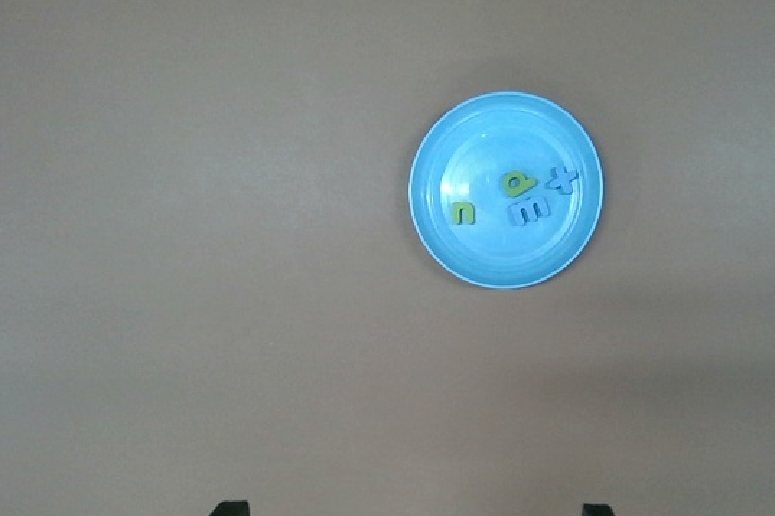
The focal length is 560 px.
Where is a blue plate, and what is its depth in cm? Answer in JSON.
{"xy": [505, 189], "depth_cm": 58.6}
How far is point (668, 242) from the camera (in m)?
0.595
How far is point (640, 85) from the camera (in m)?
0.569
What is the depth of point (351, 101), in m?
0.587
